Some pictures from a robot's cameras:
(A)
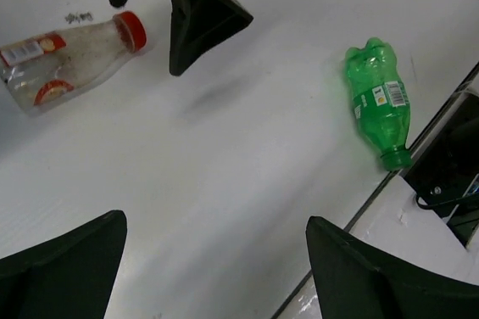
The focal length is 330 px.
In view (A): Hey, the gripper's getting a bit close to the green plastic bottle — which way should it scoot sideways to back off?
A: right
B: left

B

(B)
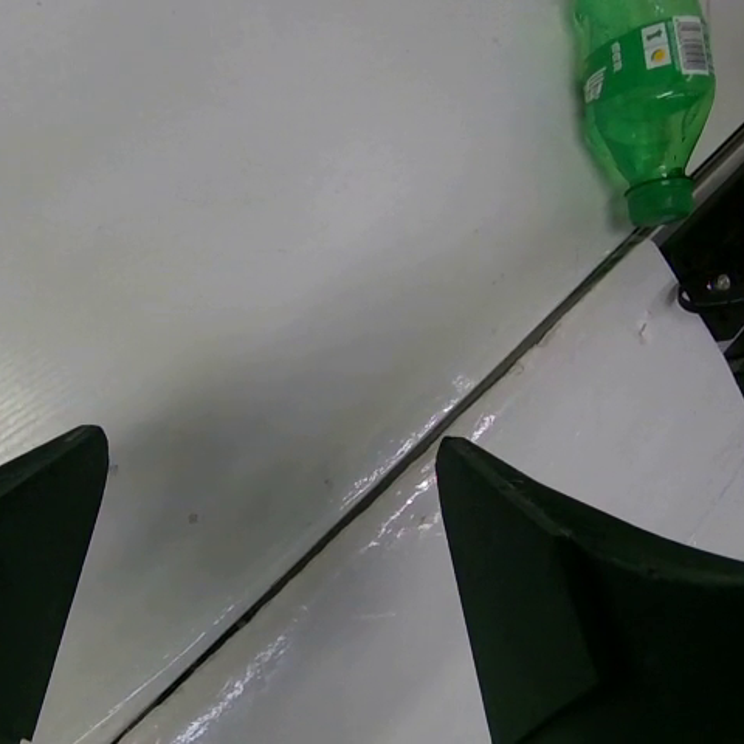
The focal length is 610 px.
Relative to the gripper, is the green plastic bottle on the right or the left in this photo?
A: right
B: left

A

